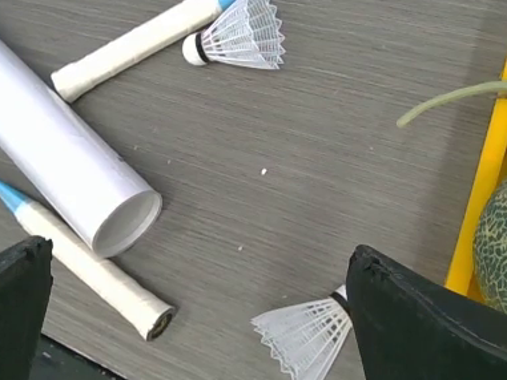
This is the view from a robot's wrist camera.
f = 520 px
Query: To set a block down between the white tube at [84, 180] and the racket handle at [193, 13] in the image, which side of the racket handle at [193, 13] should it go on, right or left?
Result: Left
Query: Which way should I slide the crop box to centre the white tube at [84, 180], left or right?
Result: Left
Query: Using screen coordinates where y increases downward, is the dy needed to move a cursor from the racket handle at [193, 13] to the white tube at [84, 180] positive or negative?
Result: Positive
